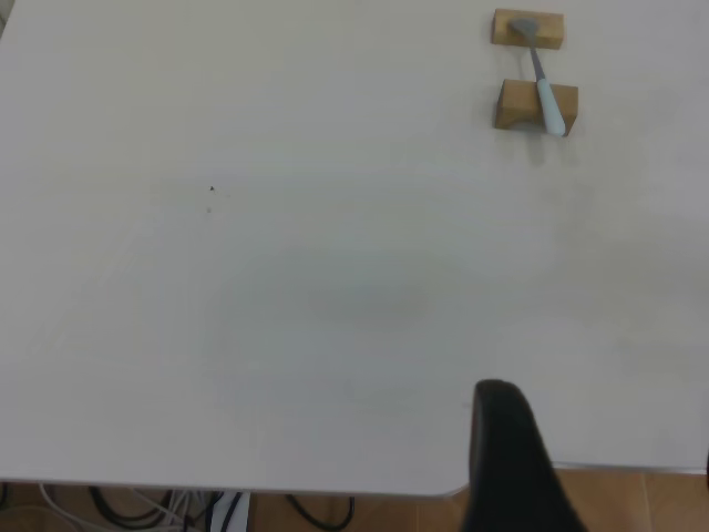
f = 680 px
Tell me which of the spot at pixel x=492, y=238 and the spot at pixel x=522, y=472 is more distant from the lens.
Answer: The more distant is the spot at pixel x=492, y=238.
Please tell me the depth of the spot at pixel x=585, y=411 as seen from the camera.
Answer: That's 469 mm.
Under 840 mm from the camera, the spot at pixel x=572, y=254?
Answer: yes
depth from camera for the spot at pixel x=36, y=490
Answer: Its depth is about 1403 mm.
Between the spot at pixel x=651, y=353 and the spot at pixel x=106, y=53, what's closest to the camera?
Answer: Going with the spot at pixel x=651, y=353.
